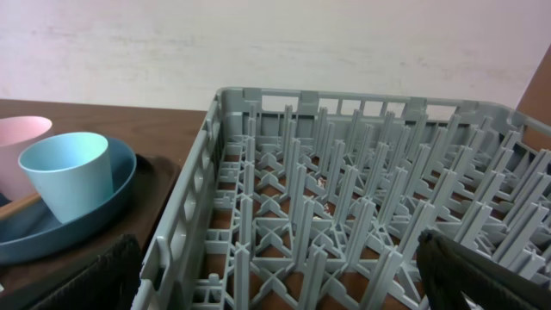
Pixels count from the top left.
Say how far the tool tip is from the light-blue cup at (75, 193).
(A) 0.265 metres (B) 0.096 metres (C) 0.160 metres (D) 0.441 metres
(A)

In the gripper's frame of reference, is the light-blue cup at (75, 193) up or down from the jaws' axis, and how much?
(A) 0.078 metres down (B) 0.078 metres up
(A)

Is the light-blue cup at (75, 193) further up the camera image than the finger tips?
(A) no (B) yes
(B)

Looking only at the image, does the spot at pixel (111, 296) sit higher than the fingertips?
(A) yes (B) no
(B)

